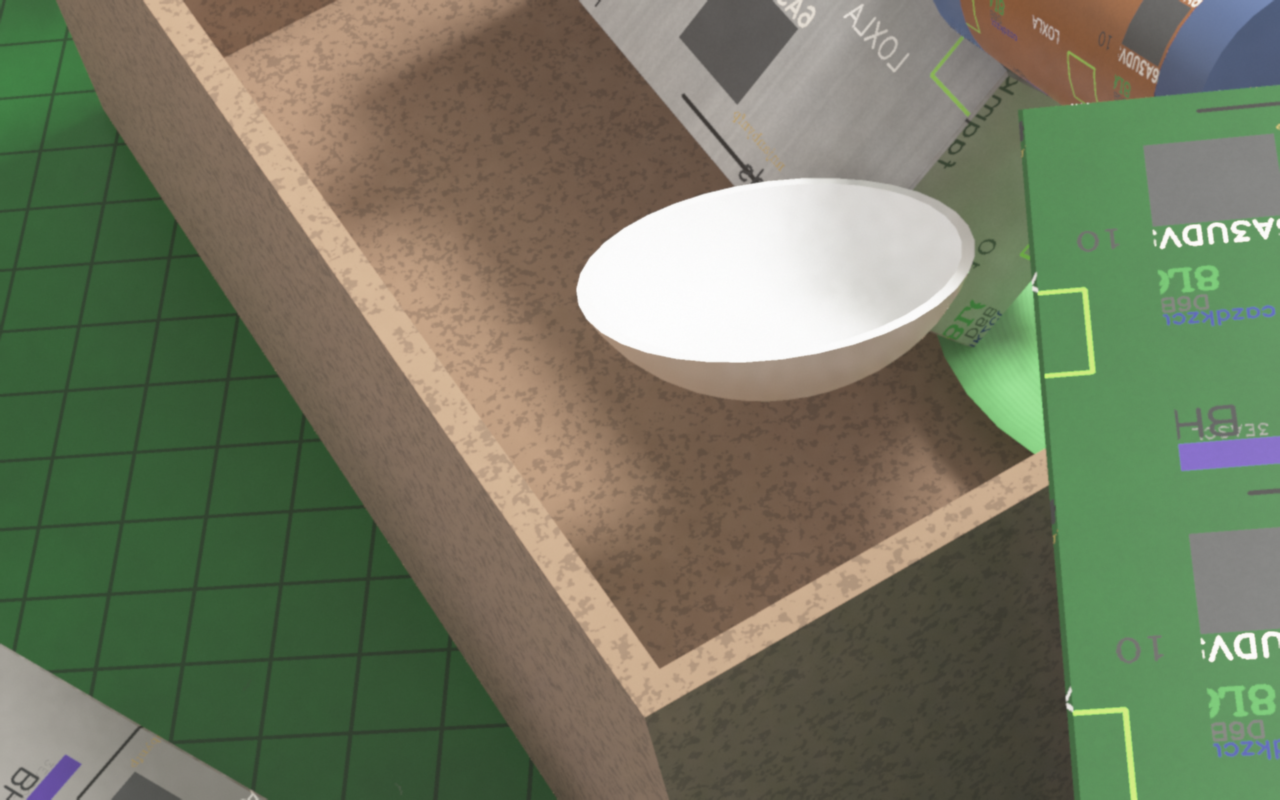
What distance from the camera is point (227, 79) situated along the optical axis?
2.194ft

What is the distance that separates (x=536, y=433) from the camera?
2.645ft

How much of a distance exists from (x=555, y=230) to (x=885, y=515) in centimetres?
14.4

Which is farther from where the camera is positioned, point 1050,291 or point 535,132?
point 535,132

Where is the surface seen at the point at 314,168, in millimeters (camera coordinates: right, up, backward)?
(-98, 70, -882)

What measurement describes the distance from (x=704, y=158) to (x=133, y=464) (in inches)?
7.37

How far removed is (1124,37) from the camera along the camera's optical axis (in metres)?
0.625

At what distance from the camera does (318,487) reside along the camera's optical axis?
0.810 metres

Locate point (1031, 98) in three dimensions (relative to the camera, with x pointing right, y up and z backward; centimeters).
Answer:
(9.6, 7.4, -71.8)

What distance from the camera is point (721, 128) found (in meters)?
0.761

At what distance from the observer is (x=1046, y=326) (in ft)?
1.472

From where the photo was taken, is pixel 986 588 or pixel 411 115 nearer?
pixel 986 588

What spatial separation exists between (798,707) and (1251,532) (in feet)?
0.546

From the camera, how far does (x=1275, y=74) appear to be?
60.7cm

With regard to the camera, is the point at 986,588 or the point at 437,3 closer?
the point at 986,588

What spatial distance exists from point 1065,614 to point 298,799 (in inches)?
14.60

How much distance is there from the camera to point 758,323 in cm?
71.0

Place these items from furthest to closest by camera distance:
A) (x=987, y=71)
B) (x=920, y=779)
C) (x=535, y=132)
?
1. (x=535, y=132)
2. (x=987, y=71)
3. (x=920, y=779)

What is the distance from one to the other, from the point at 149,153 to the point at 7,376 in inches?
3.03

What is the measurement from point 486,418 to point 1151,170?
0.371 meters

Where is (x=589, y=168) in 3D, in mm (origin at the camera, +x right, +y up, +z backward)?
(-15, 68, -864)

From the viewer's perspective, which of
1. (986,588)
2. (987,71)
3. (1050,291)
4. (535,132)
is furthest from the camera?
(535,132)

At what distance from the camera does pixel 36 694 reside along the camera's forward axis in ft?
2.345
